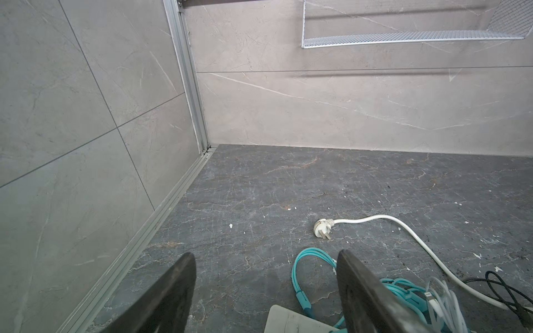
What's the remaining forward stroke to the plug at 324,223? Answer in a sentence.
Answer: The approach-axis offset between the TCP and the plug at 324,223 is 19.5 cm.
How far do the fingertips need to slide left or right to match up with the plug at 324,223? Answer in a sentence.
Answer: The lateral move that lines the hand up with the plug at 324,223 is 11.1 cm to the right.
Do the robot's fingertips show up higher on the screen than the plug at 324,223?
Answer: No.
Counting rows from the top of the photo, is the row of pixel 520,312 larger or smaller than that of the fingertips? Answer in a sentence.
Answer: The row number is larger for pixel 520,312.
